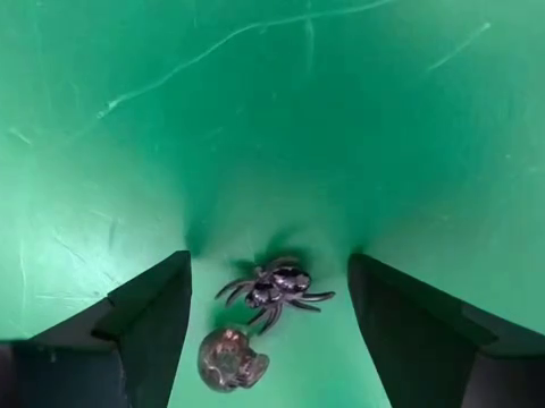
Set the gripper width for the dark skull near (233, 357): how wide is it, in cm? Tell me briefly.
In reality, the dark skull near (233, 357) is 2.0 centimetres wide.
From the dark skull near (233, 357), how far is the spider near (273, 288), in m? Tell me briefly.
The estimated distance from the spider near (273, 288) to the dark skull near (233, 357) is 0.024 metres.
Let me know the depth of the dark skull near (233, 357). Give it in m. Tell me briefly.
Measured from the camera, the dark skull near (233, 357) is 0.108 metres away.
